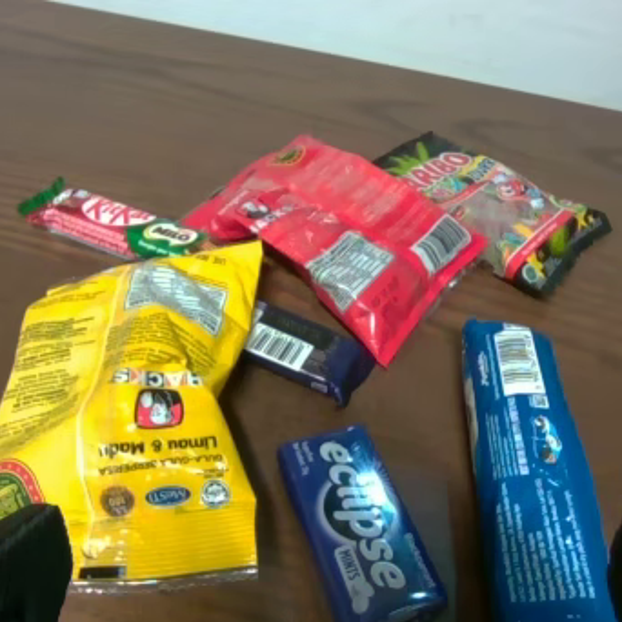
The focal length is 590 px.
Would panning the wrist camera slightly left bring the yellow bag at [106, 446] nearer the image centre?
=> Yes.
Suppose the red packet at [377, 246] were placed in the small blue packet at [542, 535]'s spot. Would it appear smaller in the camera image than it does now?
=> No.
Does hugging the right side of the frame give less or more clearance from the yellow bag at [106, 446] than hugging the left side?
=> More.
If the photo is revealed on screen with a downward wipe, which of the small blue packet at [542, 535] or the red packet at [377, 246] shows up first?
=> The red packet.
In a mirror-image copy of this picture, where would the red packet at [377, 246] be relative to the small blue packet at [542, 535]: right or left?
=> Right.
